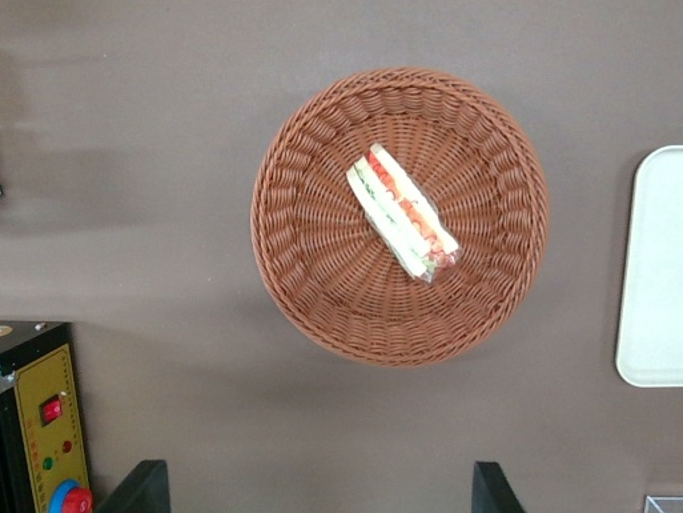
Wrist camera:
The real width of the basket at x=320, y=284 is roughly 11.4 inches.
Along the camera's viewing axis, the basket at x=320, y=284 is 22.5 inches out.
